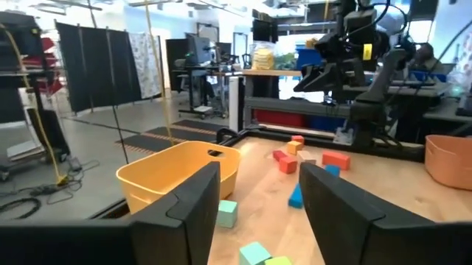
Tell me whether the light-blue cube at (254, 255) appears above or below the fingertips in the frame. Below.
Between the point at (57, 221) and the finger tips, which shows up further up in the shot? The finger tips.
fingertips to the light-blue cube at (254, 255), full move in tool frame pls 1.0 centimeters to the right / 17.9 centimeters down / 12.5 centimeters forward.
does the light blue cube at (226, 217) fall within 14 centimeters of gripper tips No.
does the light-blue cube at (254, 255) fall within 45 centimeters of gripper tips Yes.
